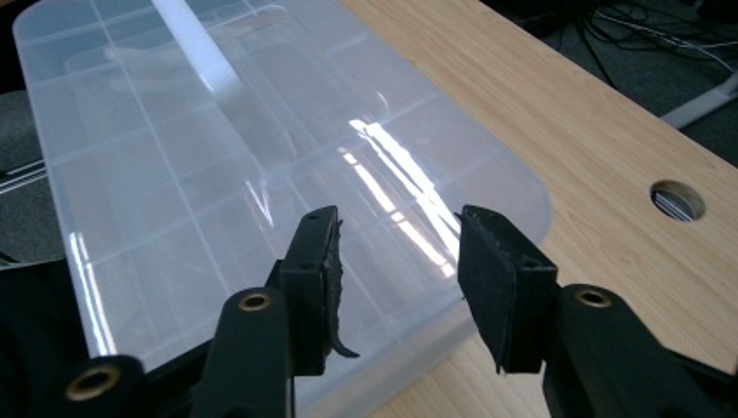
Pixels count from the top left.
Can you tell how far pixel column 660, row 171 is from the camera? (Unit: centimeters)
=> 38.7
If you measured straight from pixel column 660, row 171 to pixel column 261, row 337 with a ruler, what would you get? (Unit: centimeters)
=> 46.1
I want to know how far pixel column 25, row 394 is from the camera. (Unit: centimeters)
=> 28.1
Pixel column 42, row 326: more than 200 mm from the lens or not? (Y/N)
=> Y
